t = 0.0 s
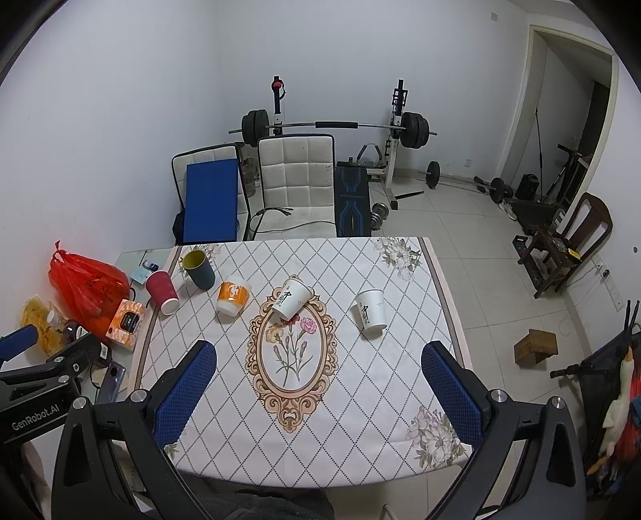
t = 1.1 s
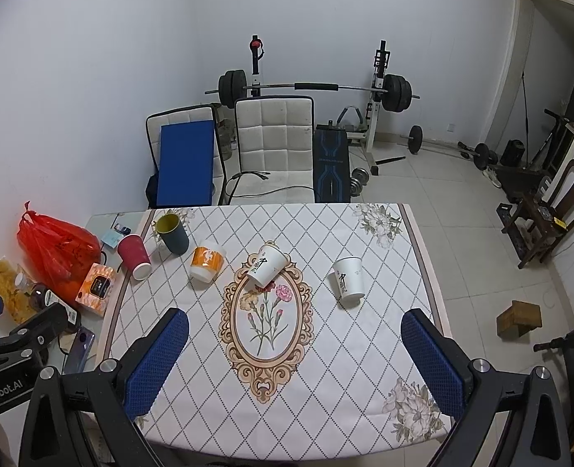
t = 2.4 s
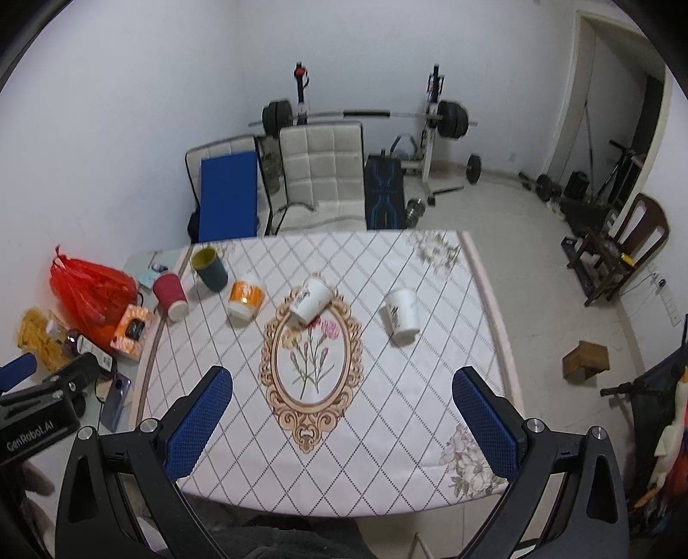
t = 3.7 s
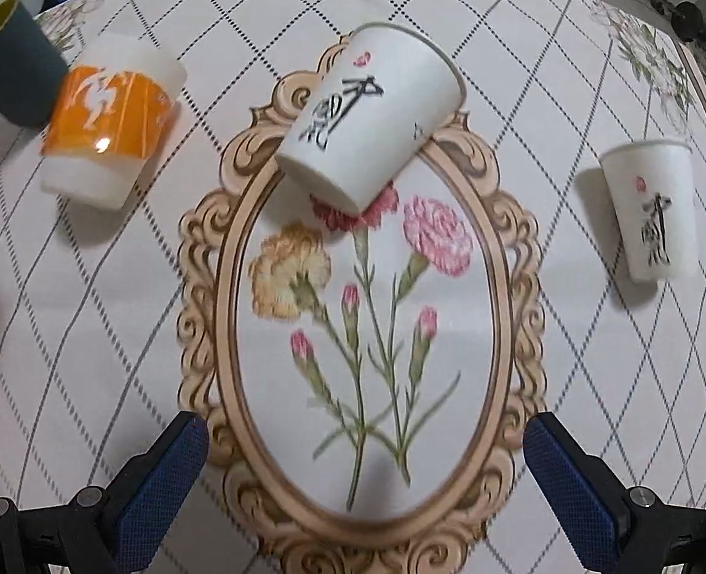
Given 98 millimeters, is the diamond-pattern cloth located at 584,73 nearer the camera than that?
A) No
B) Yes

A

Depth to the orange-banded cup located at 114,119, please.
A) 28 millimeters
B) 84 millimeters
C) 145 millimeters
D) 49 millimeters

C

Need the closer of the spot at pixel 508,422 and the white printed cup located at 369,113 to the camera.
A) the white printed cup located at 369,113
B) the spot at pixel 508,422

A

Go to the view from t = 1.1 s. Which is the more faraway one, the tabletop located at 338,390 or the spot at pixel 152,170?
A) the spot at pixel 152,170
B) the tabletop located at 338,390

A

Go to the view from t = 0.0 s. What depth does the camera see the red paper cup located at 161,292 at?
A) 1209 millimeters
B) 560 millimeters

B

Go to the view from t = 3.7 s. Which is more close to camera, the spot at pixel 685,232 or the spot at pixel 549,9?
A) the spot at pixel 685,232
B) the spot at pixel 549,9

A

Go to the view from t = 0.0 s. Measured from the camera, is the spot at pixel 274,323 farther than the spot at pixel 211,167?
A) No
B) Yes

A

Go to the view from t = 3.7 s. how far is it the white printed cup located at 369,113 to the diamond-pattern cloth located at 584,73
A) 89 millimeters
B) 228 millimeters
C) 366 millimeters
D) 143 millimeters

B

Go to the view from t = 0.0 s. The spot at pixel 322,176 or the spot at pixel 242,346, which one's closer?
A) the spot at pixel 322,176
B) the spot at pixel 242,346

B

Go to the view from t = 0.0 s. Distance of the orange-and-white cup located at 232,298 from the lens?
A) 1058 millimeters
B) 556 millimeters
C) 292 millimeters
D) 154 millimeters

B

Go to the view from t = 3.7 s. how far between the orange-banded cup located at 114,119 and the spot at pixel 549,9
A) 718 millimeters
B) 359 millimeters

B

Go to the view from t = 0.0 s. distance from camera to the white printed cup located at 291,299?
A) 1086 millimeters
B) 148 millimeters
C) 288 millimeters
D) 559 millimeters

D

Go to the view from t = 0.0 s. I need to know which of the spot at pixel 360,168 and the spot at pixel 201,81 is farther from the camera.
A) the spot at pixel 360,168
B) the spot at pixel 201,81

A

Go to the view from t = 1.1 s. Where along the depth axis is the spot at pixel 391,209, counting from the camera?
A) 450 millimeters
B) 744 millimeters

B

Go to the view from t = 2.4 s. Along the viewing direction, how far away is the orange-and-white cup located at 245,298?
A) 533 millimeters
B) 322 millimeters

A

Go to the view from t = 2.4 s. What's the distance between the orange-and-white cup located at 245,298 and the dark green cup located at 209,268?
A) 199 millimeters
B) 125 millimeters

B

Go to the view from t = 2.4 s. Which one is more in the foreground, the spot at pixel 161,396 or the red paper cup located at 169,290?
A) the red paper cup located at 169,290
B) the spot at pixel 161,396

B

